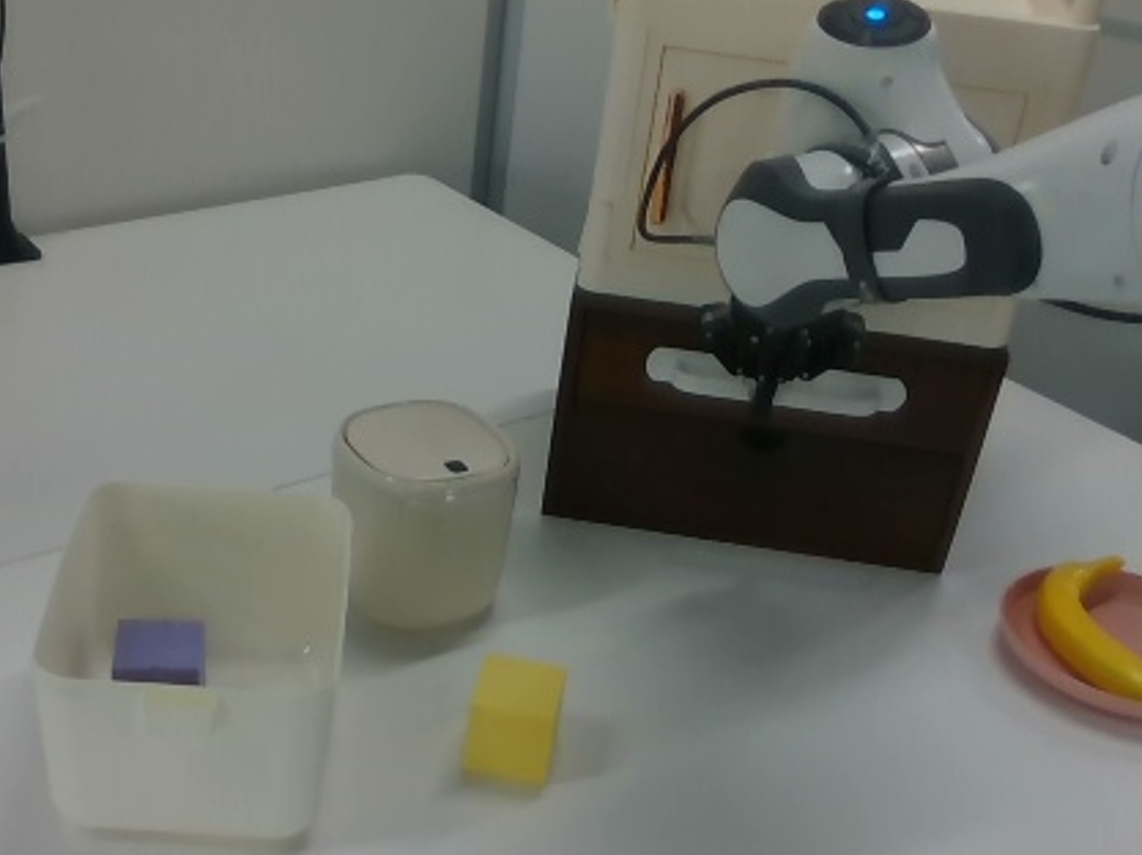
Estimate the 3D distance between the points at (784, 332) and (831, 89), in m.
0.242
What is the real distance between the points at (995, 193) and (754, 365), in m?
0.445
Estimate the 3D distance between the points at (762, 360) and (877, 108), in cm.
26.8
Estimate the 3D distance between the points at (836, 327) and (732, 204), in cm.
25.7
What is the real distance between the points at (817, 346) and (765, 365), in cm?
4.4
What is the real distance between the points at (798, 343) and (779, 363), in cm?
4.3
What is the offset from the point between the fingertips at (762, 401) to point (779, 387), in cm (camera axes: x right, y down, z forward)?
0.8, -0.8, -2.4
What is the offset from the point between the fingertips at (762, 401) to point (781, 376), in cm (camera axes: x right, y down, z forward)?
0.7, -1.4, -4.3
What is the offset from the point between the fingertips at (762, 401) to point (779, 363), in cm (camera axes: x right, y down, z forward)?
0.5, -2.5, -3.9
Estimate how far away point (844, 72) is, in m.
1.006
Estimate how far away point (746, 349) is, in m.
1.268
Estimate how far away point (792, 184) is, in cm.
96.3
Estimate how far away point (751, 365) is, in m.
1.268
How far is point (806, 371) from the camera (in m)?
1.261
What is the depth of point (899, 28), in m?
1.000
